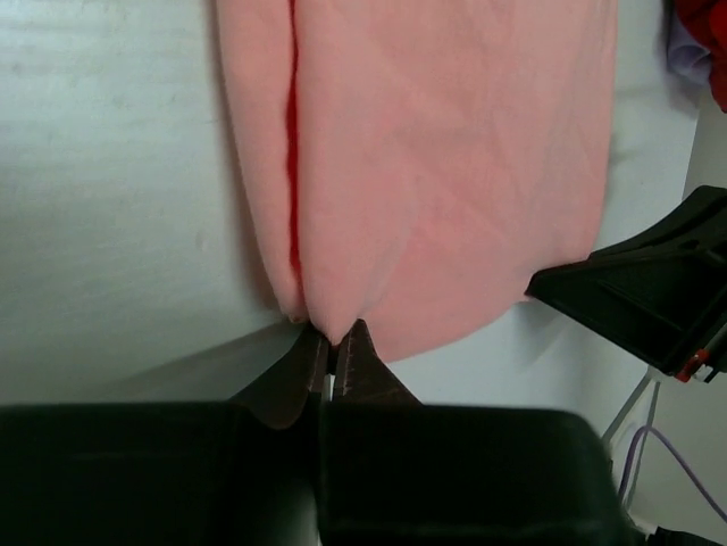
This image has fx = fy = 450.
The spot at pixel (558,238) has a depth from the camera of 0.25 meters.
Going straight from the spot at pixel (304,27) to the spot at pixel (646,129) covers 0.37 meters.
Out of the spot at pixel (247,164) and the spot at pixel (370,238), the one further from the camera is the spot at pixel (370,238).
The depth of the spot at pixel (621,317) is 0.24 meters.
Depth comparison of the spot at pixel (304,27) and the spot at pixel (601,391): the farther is the spot at pixel (601,391).
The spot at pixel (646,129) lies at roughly 0.37 meters from the camera.
